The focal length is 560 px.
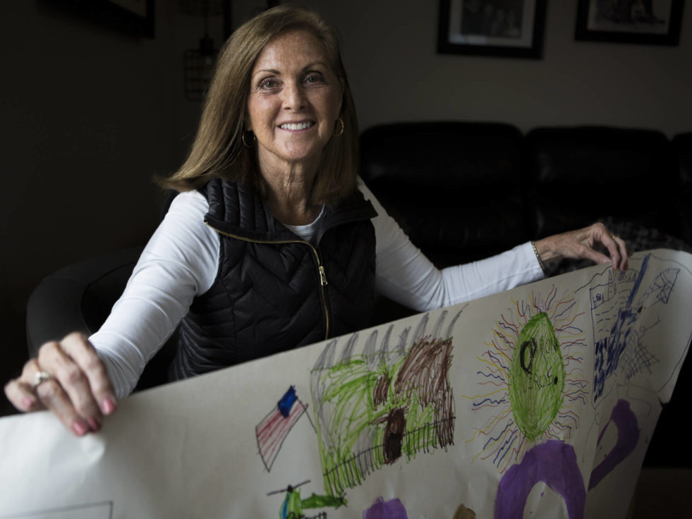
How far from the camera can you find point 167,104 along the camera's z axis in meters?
2.69

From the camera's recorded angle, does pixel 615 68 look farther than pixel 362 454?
Yes

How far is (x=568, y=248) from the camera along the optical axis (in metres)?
1.21

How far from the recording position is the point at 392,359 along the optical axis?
0.76 metres

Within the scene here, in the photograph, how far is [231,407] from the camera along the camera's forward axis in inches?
24.4

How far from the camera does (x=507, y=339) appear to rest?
911 mm

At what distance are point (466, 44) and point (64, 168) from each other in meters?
2.06

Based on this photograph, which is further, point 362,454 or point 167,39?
point 167,39

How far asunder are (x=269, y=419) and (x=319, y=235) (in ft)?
1.59

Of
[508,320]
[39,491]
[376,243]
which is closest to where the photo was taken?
[39,491]

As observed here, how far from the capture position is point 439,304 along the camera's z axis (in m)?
1.32

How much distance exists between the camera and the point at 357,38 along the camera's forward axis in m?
2.84

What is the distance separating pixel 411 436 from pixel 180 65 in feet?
8.15

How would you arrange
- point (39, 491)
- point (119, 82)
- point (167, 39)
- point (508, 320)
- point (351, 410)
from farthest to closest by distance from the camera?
1. point (167, 39)
2. point (119, 82)
3. point (508, 320)
4. point (351, 410)
5. point (39, 491)

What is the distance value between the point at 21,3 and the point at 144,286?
1016 millimetres

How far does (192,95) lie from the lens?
9.13 feet

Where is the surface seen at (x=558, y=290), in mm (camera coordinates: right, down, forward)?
(378, 56, 1001)

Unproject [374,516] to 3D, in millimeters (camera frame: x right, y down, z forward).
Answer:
(37, 337, 735)

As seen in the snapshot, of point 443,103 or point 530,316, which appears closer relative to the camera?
point 530,316

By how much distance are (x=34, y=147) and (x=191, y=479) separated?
46.6 inches

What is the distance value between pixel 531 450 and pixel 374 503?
1.11ft

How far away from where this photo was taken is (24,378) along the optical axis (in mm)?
508

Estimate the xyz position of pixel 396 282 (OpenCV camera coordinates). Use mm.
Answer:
(115, 53, 1295)
